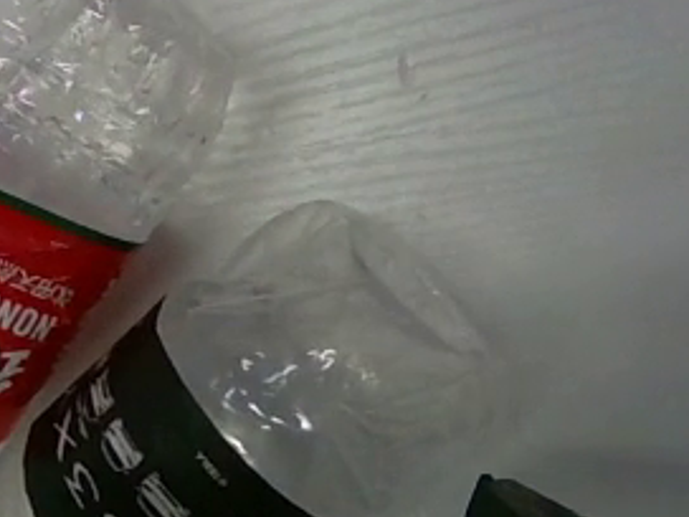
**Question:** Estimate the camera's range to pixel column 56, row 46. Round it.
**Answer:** It's 17 cm away.

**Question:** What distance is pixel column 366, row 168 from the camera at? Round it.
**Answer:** I'd estimate 22 cm.

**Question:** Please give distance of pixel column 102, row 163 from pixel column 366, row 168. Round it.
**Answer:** Approximately 6 cm.

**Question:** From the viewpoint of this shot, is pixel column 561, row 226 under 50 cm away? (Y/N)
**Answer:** Y.

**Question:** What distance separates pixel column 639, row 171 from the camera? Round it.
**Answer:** 21 cm, roughly.

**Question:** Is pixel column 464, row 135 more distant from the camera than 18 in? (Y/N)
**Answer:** N.

